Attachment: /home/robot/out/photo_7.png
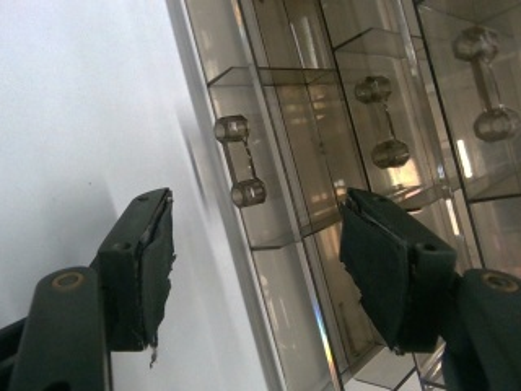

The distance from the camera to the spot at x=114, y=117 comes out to 4.9 inches.
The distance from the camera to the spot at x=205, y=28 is 6.2 inches.
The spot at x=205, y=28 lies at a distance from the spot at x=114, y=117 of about 2.6 inches.
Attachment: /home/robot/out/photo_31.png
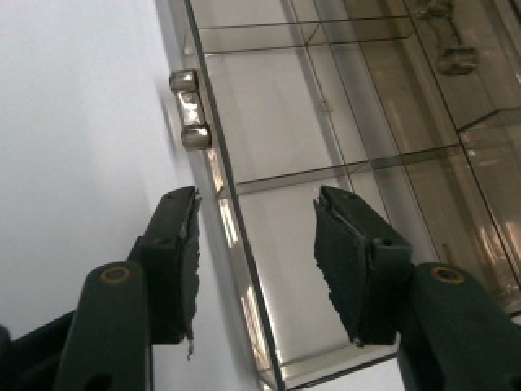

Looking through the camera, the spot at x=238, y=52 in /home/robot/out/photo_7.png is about 6.7 inches away.
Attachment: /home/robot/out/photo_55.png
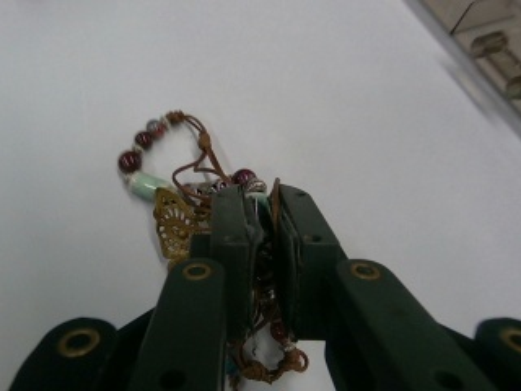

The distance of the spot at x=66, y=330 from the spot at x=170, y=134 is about 4.4 inches.
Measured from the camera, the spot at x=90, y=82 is 6.4 inches away.
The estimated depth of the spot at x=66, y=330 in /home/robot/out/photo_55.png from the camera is 2.2 inches.
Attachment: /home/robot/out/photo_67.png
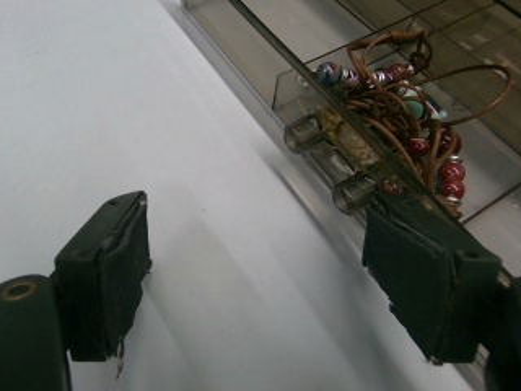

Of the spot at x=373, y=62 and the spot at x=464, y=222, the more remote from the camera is the spot at x=373, y=62.
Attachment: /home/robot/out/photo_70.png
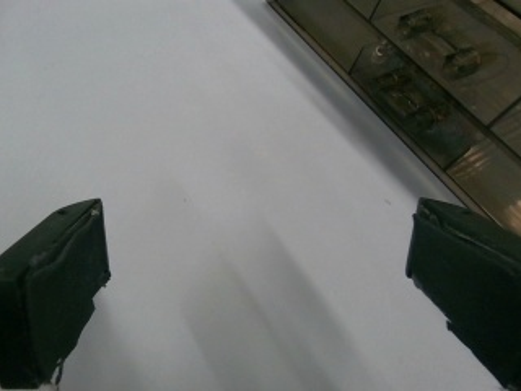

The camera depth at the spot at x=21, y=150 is 5.9 inches.
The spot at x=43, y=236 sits 2.7 inches from the camera.
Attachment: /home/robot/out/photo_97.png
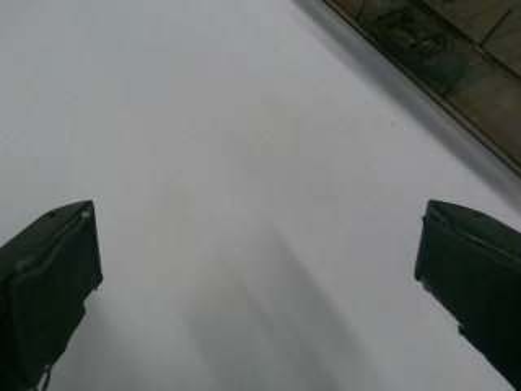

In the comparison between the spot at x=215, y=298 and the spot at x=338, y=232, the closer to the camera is the spot at x=215, y=298.
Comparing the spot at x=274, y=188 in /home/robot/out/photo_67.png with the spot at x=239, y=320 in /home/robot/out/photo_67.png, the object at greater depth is the spot at x=274, y=188 in /home/robot/out/photo_67.png.
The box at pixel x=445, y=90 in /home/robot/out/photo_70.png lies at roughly 6.1 inches from the camera.
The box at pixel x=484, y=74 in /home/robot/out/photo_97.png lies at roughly 7.0 inches from the camera.
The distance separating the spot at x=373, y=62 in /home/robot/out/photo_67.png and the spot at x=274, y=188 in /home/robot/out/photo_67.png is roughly 3.1 inches.
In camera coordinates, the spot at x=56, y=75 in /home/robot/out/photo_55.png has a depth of 6.4 inches.
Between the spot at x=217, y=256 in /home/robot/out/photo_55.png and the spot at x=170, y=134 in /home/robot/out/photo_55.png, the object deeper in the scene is the spot at x=170, y=134 in /home/robot/out/photo_55.png.
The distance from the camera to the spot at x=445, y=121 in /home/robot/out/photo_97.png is 7.9 inches.
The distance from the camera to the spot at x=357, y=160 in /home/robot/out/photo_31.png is 7.2 inches.
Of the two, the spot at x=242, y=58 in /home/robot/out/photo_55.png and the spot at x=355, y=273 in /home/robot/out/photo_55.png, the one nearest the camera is the spot at x=355, y=273 in /home/robot/out/photo_55.png.
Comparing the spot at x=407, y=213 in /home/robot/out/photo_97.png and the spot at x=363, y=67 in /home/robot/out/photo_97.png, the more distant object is the spot at x=363, y=67 in /home/robot/out/photo_97.png.
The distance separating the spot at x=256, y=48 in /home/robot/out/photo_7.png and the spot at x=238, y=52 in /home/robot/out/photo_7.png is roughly 0.5 inches.
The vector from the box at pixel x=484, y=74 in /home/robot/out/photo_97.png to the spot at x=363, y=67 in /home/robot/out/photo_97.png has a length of 2.4 inches.
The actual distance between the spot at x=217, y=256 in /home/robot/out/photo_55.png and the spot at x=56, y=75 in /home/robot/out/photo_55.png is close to 5.7 inches.
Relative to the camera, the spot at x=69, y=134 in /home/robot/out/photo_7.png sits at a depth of 4.5 inches.
